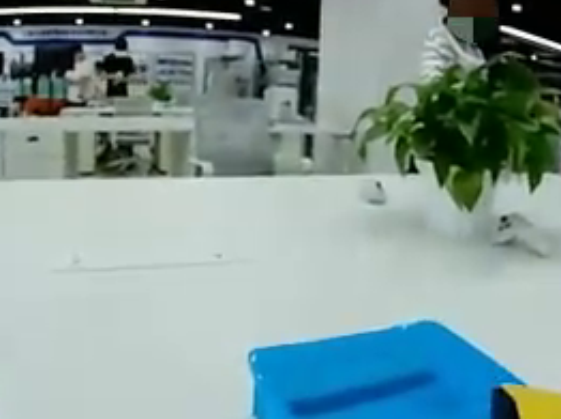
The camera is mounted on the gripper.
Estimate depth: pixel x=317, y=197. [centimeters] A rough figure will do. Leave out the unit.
104
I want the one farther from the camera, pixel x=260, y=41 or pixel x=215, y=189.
pixel x=260, y=41
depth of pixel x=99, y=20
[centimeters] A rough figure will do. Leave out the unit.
478
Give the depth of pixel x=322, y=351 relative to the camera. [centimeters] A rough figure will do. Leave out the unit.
33
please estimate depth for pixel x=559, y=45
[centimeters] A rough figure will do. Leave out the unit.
427
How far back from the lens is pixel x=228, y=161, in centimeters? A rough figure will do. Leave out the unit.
228
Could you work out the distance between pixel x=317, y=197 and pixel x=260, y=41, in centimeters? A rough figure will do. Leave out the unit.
443
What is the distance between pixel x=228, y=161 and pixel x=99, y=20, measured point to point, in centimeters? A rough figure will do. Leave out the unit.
373
